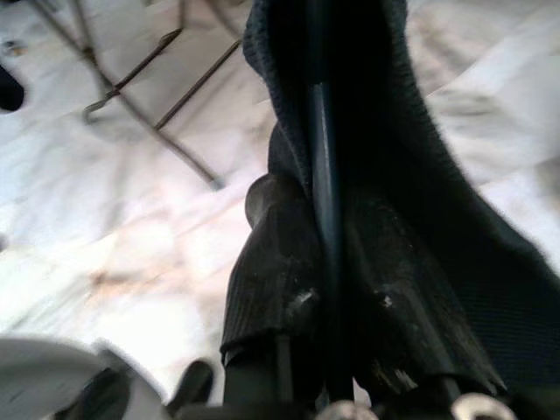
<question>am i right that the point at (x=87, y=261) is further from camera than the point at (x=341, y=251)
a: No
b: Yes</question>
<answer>b: Yes</answer>
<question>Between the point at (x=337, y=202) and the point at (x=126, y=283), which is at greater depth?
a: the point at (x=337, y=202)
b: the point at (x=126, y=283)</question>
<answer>b: the point at (x=126, y=283)</answer>
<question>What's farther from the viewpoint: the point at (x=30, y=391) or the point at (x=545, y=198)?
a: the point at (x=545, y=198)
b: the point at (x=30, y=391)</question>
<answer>a: the point at (x=545, y=198)</answer>
